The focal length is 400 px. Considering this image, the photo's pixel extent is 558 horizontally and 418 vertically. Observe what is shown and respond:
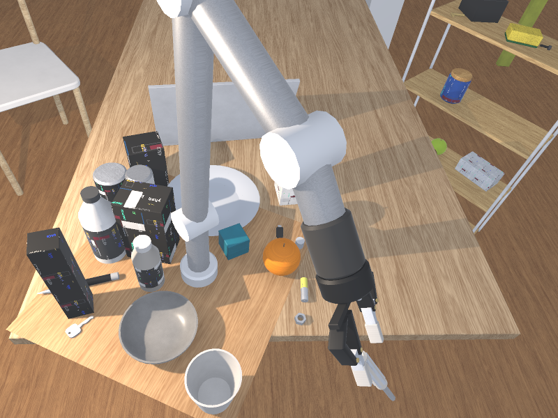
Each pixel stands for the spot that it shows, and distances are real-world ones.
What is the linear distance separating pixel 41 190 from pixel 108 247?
4.490 ft

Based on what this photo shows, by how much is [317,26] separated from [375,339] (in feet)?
4.76

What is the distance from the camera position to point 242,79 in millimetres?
361

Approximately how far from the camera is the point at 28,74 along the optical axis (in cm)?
168.7

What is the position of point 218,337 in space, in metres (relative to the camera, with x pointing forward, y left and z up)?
(0.731, 0.111, -0.236)

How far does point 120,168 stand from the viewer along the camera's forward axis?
32.01 inches

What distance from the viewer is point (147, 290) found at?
770 millimetres

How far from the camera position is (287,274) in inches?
31.72

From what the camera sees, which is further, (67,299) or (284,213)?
(284,213)

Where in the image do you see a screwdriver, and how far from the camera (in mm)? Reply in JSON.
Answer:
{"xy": [377, 376], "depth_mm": 431}

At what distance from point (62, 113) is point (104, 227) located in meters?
1.74

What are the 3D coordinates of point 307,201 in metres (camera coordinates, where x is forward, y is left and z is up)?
(0.373, -0.026, 0.007)

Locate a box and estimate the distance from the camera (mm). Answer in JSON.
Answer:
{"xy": [60, 272], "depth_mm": 619}

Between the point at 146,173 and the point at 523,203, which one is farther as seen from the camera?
the point at 523,203

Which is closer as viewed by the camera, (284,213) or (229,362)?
(229,362)

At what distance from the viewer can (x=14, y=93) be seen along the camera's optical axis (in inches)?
62.93

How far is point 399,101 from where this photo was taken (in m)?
1.31

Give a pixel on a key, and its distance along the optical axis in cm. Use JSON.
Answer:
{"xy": [76, 328], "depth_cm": 71.0}

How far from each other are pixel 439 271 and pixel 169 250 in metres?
0.58

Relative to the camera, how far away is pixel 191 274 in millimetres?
771
